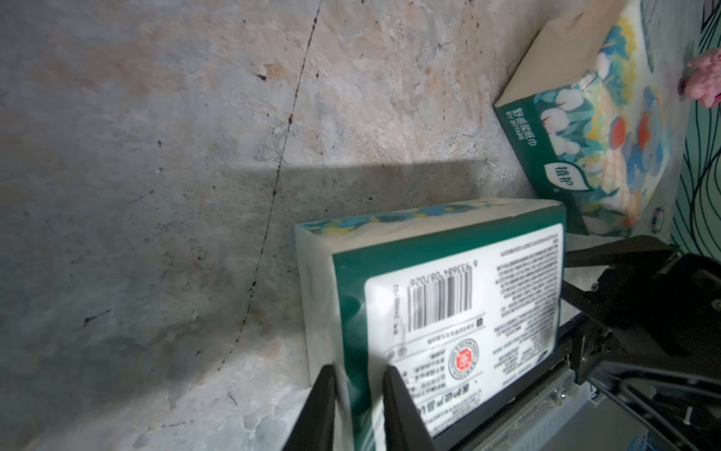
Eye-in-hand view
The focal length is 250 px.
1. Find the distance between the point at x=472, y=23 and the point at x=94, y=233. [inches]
~8.9 in
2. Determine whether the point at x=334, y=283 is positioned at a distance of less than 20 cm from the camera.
yes
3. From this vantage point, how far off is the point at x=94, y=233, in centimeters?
Its depth is about 9.2 cm.
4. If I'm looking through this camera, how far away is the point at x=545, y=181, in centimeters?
Close to 20.4 cm.
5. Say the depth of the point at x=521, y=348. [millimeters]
About 124 mm.
